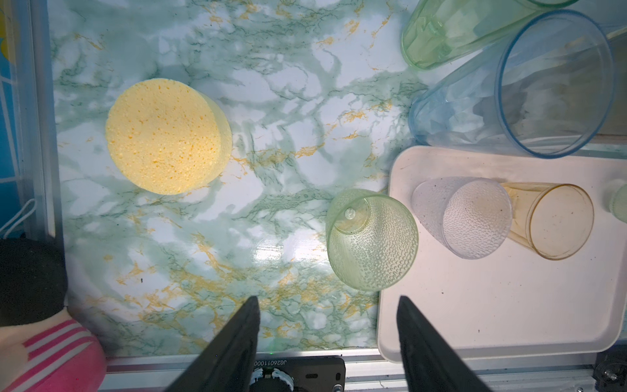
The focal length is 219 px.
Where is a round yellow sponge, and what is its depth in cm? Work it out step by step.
Pixel: (165, 136)
Edge pixels: (140, 187), (195, 90)
Span in the image = √((195 - 140)² + (187 - 90)²) = 112 px
True span ≈ 10.3 cm
Distance = focal length · true span / span in the image = 219 · 10.3 / 112 = 20.1 cm
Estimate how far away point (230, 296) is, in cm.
27.1
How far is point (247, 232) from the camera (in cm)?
26.4
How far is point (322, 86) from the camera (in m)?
0.25
